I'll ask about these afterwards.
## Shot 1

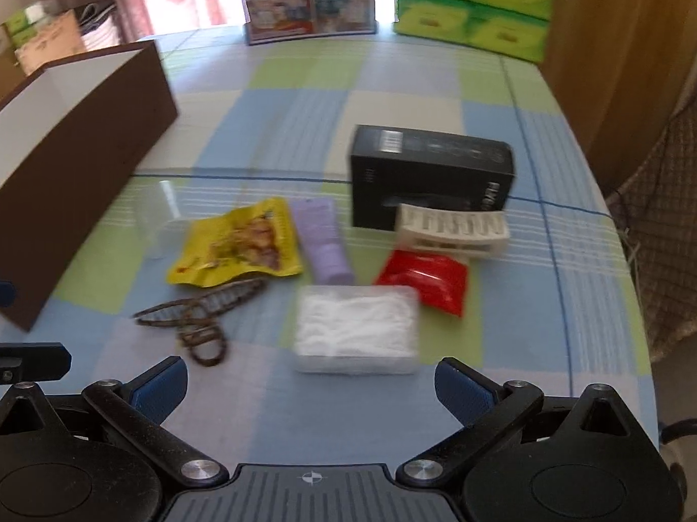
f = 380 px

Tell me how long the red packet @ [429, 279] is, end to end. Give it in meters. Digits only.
0.065
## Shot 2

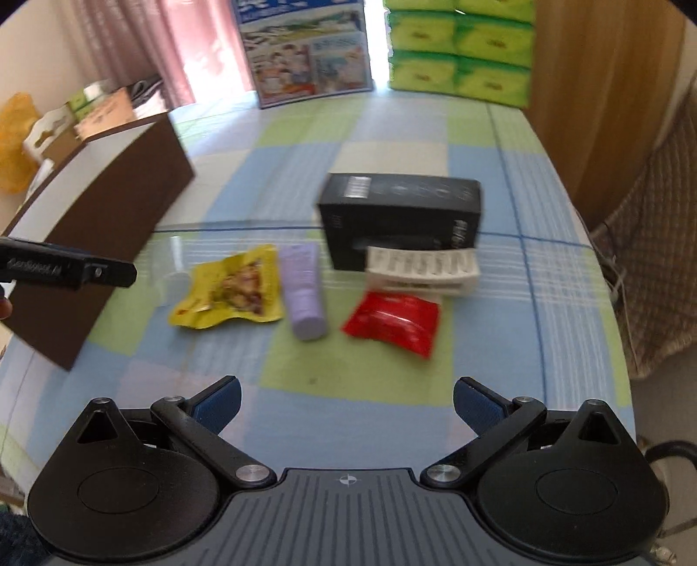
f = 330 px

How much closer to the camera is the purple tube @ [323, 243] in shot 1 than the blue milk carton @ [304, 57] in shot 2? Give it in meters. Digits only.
0.163
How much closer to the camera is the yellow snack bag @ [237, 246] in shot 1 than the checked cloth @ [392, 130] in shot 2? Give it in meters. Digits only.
0.118
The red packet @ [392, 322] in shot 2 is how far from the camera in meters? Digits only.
0.231
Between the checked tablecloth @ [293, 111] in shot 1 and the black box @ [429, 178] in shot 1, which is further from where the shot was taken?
checked tablecloth
